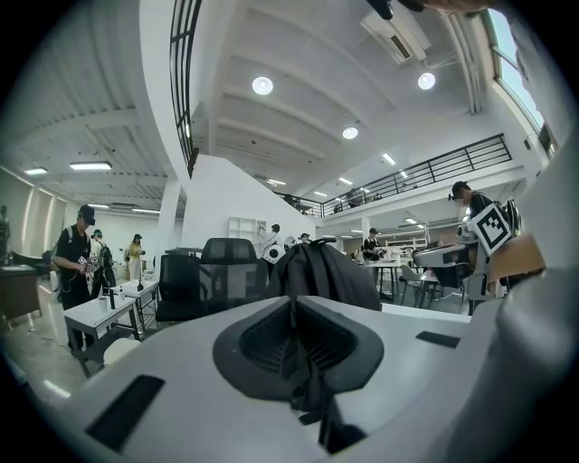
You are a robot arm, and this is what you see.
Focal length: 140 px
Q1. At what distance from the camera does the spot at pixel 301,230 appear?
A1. Roughly 3.85 m.

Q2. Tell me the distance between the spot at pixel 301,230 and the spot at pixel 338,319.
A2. Roughly 3.79 m.

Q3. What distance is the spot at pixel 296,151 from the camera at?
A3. Roughly 4.49 m.

